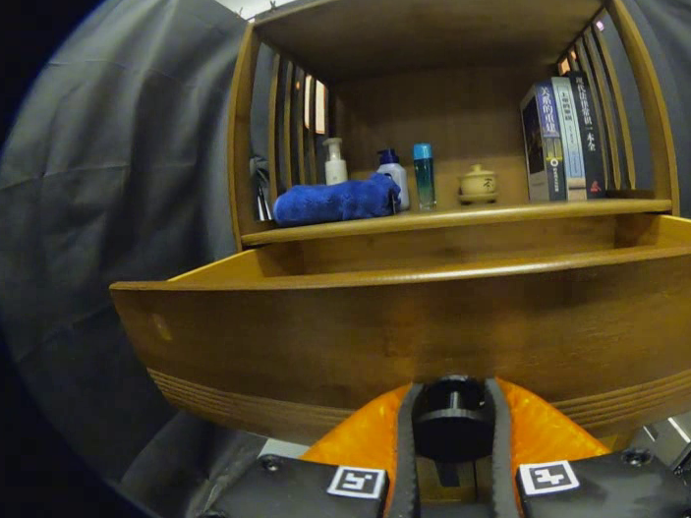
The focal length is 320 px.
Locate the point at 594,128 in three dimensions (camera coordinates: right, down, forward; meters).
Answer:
(0.409, -0.273, 0.391)

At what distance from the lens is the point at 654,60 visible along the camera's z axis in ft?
1.926

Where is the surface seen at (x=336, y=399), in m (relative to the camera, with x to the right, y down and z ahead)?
(-0.011, 0.095, 0.178)

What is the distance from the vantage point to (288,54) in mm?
518

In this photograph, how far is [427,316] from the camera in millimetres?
150

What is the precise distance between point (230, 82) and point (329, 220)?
1.296m

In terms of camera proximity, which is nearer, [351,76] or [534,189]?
[534,189]

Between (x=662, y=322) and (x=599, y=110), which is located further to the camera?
(x=599, y=110)

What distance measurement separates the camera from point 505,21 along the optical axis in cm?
36.9

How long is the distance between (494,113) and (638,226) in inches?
18.56

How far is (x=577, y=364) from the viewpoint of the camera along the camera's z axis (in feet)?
0.418

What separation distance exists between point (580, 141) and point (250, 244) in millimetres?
566

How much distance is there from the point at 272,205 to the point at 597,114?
0.596 m

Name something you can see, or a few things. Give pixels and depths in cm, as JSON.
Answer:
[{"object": "blue-capped bottle", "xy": [424, 176], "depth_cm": 62.9}, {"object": "small lidded jar", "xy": [478, 184], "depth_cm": 58.2}, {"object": "folded blue towel", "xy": [336, 199], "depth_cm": 46.3}, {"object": "white pump bottle", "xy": [334, 160], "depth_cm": 68.0}, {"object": "wooden drawer", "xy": [368, 330], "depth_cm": 16.2}]

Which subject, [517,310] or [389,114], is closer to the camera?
[517,310]

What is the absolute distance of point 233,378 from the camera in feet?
0.670

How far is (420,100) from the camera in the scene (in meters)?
0.665

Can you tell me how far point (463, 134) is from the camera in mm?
648
